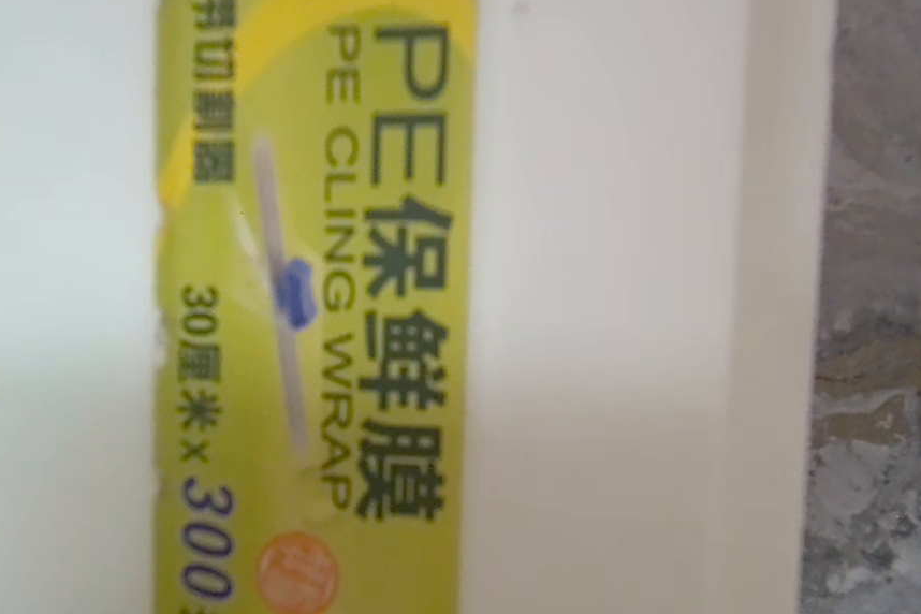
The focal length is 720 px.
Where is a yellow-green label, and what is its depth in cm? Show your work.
Position in the image: (316, 92)
Edge pixels: (159, 414), (461, 420)
Size in pixels = √((461 − 159)² + (420 − 414)²) = 302 px
Real size ≈ 2.7 cm
Distance = focal length × real size / size in pixels = 720 × 2.7 / 302 = 6.4 cm
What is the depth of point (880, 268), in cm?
13.3
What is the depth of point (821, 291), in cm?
13.6
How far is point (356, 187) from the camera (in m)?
0.06
